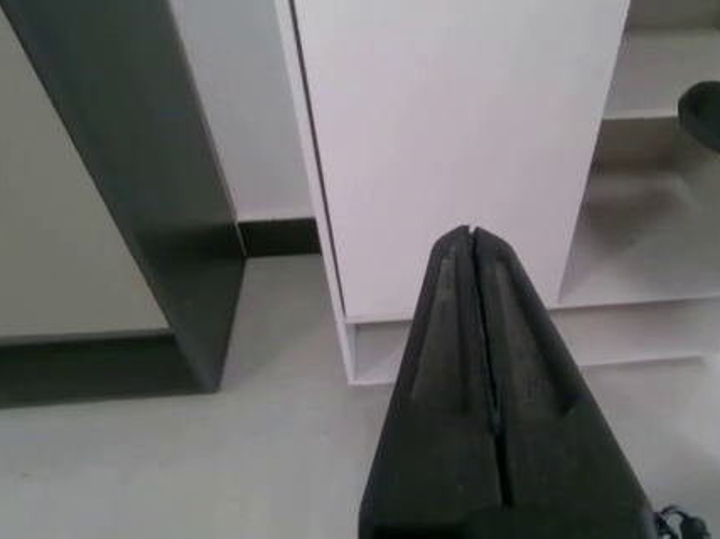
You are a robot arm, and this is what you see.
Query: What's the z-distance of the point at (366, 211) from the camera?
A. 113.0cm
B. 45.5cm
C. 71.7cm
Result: B. 45.5cm
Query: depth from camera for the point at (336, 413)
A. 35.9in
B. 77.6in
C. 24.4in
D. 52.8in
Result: C. 24.4in
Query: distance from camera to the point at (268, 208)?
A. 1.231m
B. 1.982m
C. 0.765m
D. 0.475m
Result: C. 0.765m
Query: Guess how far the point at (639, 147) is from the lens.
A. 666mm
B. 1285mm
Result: A. 666mm
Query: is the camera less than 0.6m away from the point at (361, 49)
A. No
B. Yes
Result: B. Yes
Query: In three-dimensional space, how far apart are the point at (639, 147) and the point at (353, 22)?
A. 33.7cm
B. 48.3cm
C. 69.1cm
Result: B. 48.3cm
